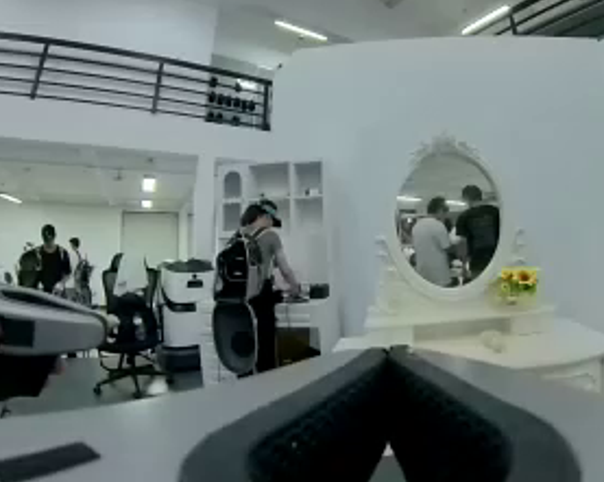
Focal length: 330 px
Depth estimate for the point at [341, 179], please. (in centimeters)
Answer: 265.2 cm
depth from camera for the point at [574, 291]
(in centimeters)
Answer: 110.3 cm
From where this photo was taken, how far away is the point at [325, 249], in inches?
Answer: 104.7 in
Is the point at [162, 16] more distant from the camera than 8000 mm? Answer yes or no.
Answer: no
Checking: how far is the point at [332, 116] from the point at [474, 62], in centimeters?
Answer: 147.8 cm
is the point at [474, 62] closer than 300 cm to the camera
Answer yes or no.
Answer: yes
